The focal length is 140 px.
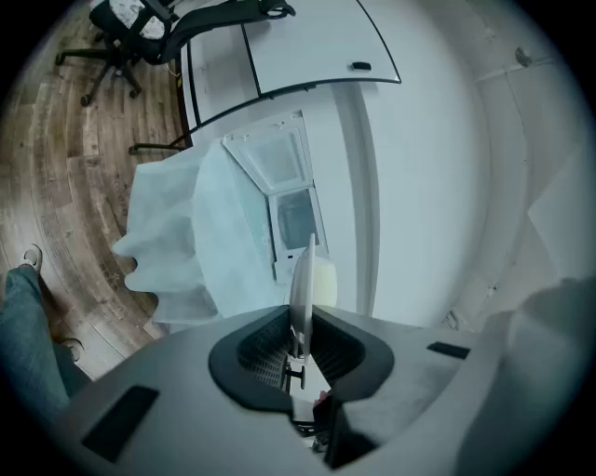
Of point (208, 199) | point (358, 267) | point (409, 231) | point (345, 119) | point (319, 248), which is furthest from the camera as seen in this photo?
point (358, 267)

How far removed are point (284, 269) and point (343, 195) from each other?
792 mm

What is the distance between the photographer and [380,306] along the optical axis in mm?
1382

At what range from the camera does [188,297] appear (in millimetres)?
237

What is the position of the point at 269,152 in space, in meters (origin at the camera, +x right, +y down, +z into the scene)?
(-0.095, -0.285, 0.418)

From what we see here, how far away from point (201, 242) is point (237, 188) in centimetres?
24.3

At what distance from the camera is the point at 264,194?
67.6cm

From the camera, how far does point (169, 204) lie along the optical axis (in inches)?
9.31

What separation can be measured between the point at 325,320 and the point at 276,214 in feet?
2.04

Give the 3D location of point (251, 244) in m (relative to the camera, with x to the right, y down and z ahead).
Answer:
(-0.161, 0.022, 0.472)

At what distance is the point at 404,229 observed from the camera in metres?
1.02

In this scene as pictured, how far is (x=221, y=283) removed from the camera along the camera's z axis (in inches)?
11.43

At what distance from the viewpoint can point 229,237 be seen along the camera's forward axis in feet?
1.16

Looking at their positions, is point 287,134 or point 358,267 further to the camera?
point 358,267

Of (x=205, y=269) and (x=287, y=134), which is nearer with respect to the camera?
(x=205, y=269)

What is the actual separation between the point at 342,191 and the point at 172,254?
1101 millimetres

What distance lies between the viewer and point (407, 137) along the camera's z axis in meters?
0.73
